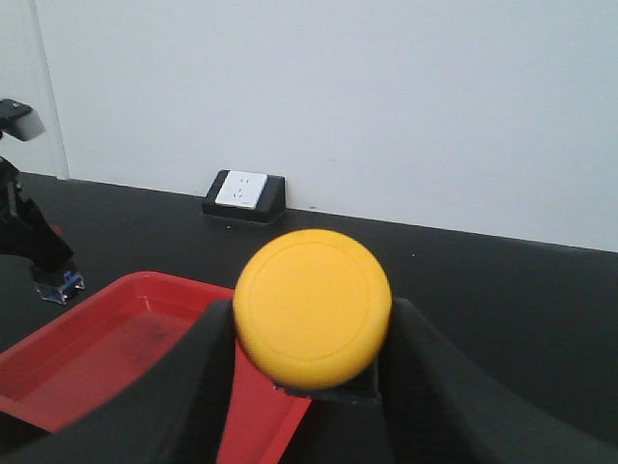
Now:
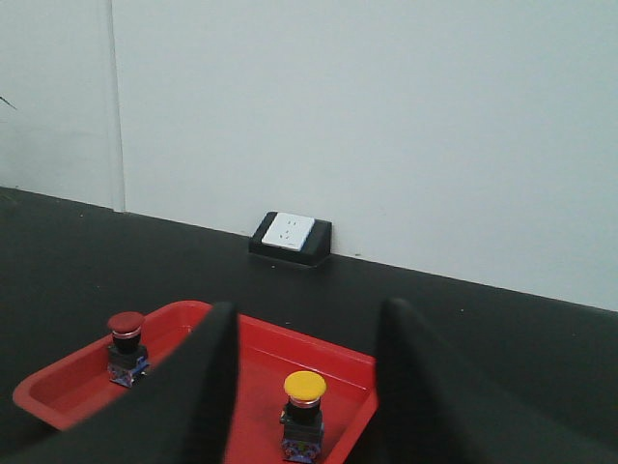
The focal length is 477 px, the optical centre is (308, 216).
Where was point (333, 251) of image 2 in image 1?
[288, 206]
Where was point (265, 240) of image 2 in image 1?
[218, 200]
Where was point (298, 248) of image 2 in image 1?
[253, 206]
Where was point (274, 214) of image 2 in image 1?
[226, 172]
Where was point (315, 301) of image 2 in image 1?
hidden
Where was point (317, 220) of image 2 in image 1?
[270, 176]
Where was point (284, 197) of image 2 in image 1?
[234, 155]
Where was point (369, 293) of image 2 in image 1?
hidden
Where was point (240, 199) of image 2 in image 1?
[189, 159]
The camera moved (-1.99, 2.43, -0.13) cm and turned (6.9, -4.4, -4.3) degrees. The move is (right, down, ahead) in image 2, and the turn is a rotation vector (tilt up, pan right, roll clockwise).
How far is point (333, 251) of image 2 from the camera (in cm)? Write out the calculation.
Match in image 1: (288, 206)
Lens distortion: small
With the camera's turn undone = (288, 206) rotated by (-6.9, 4.4, 4.3) degrees = (323, 263)
Disparity in y = 263 − 251 = 12 px
Pixels from centre = 263 − 216 = 47 px
Depth = (focal length × move down − pixels from centre × move ahead) / disparity = (477 × 2.43 − 47 × (-0.13)) / 12 = (1159.11 − (-6.11)) / 12 = 1165.22 / 12 = 97.1 cm
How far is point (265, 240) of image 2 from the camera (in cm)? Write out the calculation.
Match in image 1: (218, 200)
Lens distortion: small
With the camera's turn undone = (218, 200) rotated by (-6.9, 4.4, 4.3) degrees = (255, 252)
Disparity in y = 252 − 240 = 12 px
Pixels from centre = 252 − 216 = 36 px
Depth = (focal length × move down − pixels from centre × move ahead) / disparity = (477 × 2.43 − 36 × (-0.13)) / 12 = (1159.11 − (-4.68)) / 12 = 1163.79 / 12 = 97.0 cm
